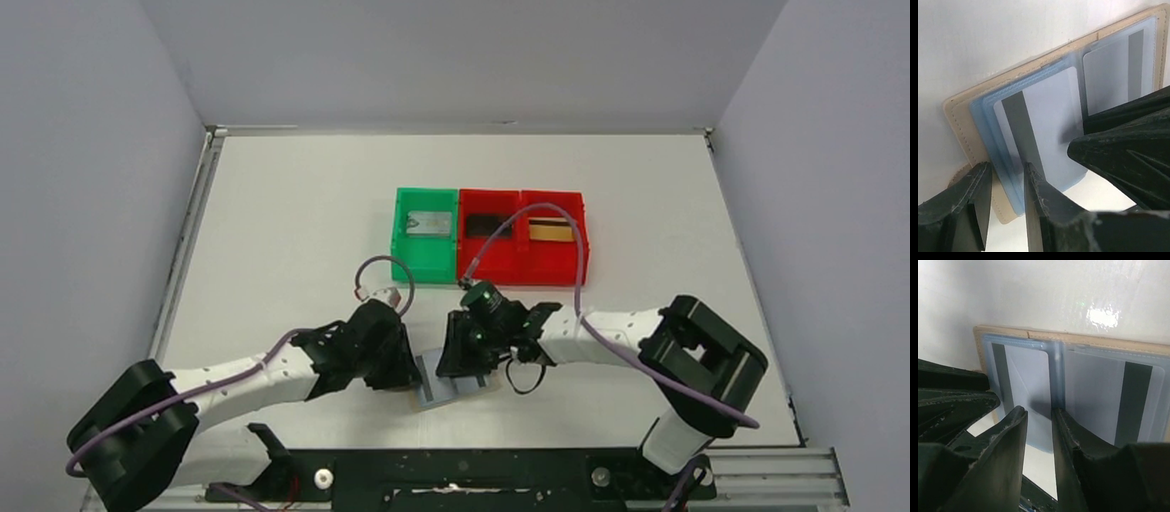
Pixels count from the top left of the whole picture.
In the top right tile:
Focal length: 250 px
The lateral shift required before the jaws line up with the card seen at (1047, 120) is 2.5cm right.
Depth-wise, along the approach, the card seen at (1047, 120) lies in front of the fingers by 2.6cm.
